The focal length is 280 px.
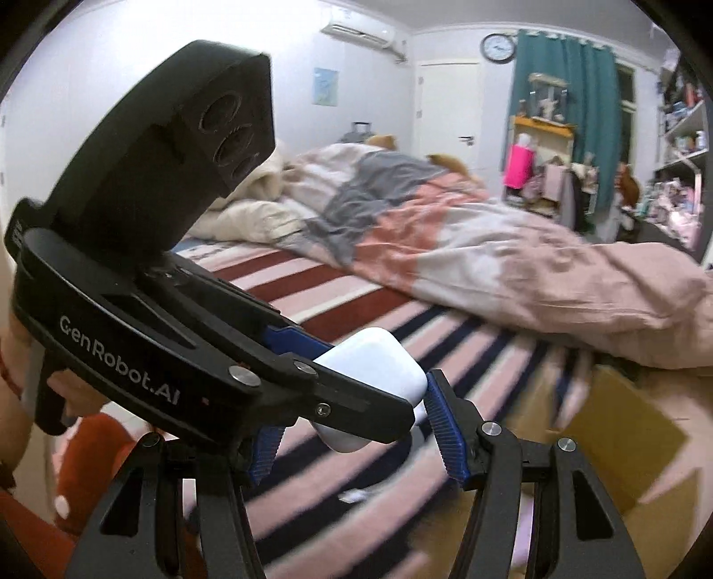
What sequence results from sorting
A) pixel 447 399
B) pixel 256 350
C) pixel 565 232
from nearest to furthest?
pixel 256 350 → pixel 447 399 → pixel 565 232

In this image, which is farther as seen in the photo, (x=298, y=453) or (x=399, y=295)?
(x=399, y=295)

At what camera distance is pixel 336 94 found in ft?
7.059

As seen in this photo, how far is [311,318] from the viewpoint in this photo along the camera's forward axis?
1.515 ft

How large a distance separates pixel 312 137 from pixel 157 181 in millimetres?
2702

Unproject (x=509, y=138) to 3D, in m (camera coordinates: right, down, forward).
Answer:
(1.515, -1.628, 2.021)

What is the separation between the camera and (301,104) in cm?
201.0

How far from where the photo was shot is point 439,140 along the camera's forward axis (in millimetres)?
2782

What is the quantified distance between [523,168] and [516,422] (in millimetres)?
2462

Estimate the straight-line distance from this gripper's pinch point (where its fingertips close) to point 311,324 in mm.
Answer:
328

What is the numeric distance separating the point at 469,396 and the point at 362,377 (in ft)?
0.957

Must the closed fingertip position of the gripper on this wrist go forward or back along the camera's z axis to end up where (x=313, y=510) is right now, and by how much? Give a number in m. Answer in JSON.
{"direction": "forward", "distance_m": 0.079}

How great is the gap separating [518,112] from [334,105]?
5.999ft

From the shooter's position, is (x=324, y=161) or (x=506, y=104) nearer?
(x=324, y=161)

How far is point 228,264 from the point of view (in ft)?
2.001

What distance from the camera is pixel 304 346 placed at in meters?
0.120

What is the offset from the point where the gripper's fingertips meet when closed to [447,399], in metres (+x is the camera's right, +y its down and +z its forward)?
(0.033, -0.001, -0.035)

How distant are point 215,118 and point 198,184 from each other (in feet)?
0.096

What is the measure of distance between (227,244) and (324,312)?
17.20 inches

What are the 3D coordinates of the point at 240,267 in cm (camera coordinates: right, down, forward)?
(-26.7, -8.4, 60.0)

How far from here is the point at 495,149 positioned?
233.0 cm

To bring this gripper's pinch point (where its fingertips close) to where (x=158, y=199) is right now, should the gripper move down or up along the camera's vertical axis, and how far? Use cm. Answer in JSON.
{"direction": "up", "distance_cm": 7.0}

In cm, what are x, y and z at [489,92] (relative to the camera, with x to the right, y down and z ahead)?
(145.4, -229.4, 204.4)

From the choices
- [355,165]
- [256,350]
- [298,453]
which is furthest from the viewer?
[355,165]

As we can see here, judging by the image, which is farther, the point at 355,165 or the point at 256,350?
the point at 355,165

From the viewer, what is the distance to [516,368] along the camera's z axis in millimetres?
379

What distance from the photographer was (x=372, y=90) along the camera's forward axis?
2.347m
